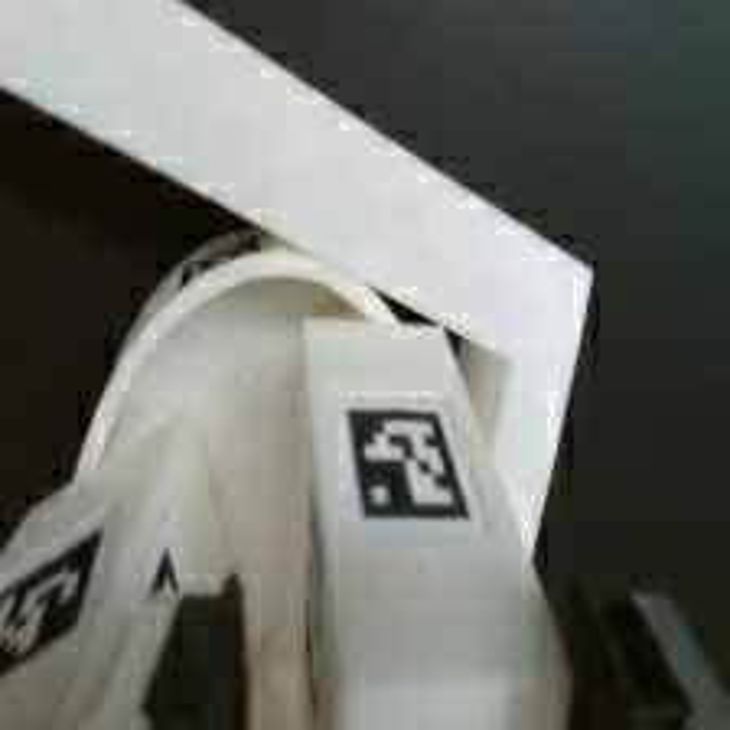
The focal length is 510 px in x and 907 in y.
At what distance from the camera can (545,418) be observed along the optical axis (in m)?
0.15

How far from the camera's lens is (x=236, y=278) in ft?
0.39

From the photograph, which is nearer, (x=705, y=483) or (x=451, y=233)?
(x=451, y=233)

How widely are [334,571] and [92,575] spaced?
0.04m

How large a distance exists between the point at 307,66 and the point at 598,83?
0.10m

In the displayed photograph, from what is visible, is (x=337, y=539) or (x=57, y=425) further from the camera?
(x=57, y=425)

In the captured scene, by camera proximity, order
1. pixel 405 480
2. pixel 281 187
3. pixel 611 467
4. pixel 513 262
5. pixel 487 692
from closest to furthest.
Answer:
pixel 487 692, pixel 405 480, pixel 281 187, pixel 513 262, pixel 611 467

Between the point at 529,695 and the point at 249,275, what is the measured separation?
77 millimetres

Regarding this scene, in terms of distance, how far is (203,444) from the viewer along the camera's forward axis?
142mm

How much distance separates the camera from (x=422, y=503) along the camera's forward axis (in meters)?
0.09

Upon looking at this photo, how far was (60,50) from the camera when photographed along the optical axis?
102mm

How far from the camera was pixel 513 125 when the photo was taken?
0.539 ft

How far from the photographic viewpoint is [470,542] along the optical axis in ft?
0.30

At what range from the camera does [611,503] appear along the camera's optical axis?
7.81 inches

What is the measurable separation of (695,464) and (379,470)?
0.17 metres

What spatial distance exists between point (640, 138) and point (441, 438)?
0.12 meters

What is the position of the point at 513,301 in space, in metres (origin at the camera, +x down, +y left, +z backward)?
(-0.009, -0.039, -0.140)

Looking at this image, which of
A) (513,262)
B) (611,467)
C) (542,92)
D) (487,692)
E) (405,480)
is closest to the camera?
(487,692)

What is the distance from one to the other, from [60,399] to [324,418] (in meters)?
0.08

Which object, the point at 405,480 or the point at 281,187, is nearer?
the point at 405,480

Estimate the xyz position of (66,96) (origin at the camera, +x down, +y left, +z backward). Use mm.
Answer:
(-30, 61, -104)

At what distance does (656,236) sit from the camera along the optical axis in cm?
18.5

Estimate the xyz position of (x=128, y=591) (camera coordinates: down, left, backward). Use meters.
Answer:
(0.022, 0.041, -0.088)
